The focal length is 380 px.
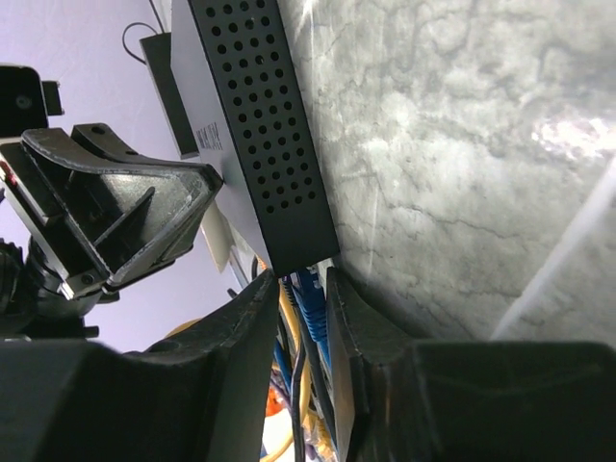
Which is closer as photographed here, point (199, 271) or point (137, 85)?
point (137, 85)

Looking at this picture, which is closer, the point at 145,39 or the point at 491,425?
the point at 491,425

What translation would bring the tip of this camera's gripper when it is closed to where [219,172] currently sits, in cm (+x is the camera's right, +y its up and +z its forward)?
(-3.8, 4.4, 2.4)

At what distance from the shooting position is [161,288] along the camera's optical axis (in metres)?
0.78

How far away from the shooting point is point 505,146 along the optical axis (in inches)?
2.14

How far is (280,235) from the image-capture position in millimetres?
126

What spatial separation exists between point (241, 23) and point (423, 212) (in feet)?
0.25

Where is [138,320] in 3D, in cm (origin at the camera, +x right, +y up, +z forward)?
(-36.6, -18.8, 77.8)

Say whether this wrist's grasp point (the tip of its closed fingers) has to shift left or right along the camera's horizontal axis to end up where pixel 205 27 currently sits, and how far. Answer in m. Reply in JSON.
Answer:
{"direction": "left", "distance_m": 0.026}

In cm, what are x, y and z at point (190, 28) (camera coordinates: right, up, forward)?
(-3.8, 6.1, 11.5)

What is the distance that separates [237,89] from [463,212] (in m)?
0.08

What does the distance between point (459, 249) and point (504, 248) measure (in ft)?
0.04

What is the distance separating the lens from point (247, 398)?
0.293ft

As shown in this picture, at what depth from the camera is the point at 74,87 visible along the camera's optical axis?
0.60m

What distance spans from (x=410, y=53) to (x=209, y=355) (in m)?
0.06

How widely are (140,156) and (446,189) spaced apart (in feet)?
0.67

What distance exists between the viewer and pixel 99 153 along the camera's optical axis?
0.22 m

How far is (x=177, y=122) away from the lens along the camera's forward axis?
34.1 cm

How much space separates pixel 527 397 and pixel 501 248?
0.04 m

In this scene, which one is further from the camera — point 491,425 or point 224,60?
point 224,60

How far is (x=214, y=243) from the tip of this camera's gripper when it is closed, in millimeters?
482

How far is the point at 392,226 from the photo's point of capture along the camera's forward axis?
9.4 cm

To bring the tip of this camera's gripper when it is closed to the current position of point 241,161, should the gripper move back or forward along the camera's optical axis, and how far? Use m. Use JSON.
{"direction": "back", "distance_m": 0.032}

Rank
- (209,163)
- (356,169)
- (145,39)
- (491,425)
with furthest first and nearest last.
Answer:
(145,39) > (209,163) > (356,169) > (491,425)

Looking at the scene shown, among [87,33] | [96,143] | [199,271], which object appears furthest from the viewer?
[199,271]

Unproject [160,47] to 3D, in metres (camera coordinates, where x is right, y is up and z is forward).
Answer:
(-0.136, 0.159, 0.329)

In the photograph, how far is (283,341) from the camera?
267 millimetres
